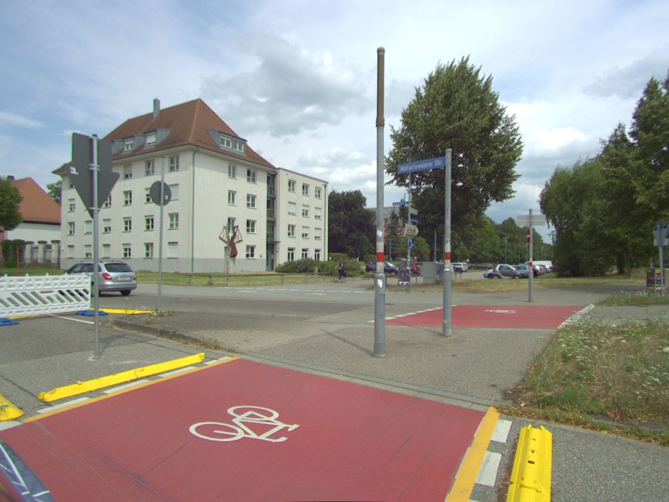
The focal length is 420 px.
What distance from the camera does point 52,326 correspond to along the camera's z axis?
30.0 feet

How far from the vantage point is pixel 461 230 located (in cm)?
2355

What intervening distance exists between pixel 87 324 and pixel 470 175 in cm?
1790

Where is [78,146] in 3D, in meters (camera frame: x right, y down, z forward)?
(-3.71, -1.47, 6.07)

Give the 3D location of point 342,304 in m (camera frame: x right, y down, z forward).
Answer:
(0.30, 1.87, 15.00)

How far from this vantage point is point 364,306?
1408 cm

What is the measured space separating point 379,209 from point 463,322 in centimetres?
523

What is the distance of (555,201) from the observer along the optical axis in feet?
120

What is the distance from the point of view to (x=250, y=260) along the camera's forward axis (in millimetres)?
45351

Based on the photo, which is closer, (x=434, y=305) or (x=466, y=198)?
(x=434, y=305)

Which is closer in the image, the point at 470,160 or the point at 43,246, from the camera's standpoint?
the point at 470,160

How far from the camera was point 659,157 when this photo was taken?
18.9 meters

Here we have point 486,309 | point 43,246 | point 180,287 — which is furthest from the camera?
point 43,246

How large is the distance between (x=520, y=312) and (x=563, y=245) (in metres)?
31.5

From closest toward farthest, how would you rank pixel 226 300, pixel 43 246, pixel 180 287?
pixel 226 300, pixel 180 287, pixel 43 246

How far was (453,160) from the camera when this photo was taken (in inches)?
823

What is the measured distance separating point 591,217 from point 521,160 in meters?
15.1

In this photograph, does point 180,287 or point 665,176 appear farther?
point 180,287

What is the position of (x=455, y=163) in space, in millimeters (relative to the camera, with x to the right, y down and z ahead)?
(5885, -4115, 20130)

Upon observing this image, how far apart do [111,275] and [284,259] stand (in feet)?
110

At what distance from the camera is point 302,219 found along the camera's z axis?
176 ft

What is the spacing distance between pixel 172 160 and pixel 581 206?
124 ft

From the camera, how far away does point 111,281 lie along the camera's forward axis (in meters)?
17.1
